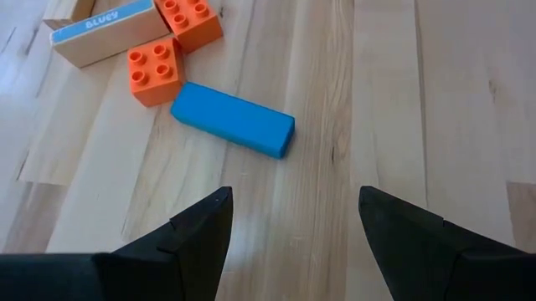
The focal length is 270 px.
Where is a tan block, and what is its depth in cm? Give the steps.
Position in the image: (103, 31)
Endpoints: (58, 52), (159, 14)
Span in the image = √((159 − 58)² + (52 − 14)²) = 108 px
Actual span ≈ 7.5 cm
Distance from the camera = focal length × actual span ÷ span in the image = 270 × 7.5 ÷ 108 = 18.8 cm
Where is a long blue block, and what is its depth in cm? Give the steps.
Position in the image: (233, 119)
Endpoints: (225, 139), (240, 99)
Span in the image = √((240 − 225)² + (139 − 99)²) = 43 px
Actual span ≈ 2.6 cm
Distance from the camera = focal length × actual span ÷ span in the image = 270 × 2.6 ÷ 43 = 16.3 cm
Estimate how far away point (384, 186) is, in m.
0.157
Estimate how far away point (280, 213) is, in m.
0.157
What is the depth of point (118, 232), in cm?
16.0
